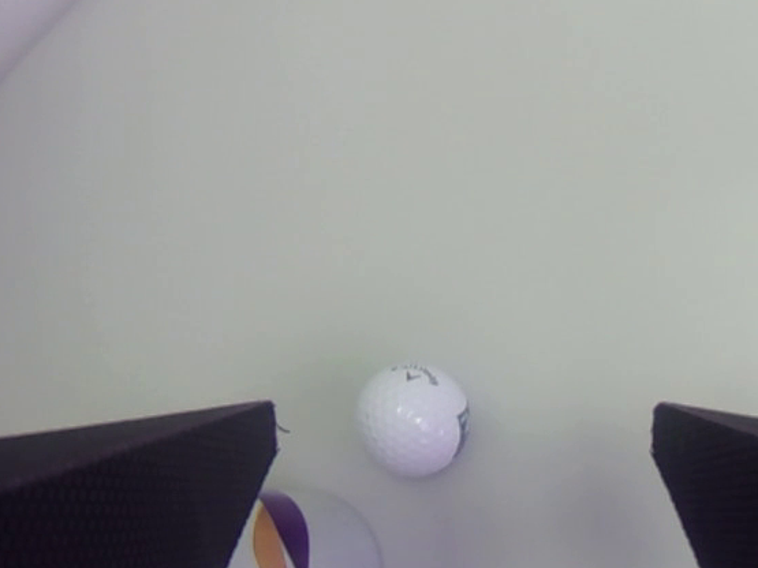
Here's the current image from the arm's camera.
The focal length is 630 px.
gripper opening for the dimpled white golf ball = 4.1 centimetres.
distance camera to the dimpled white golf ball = 21.6 centimetres.
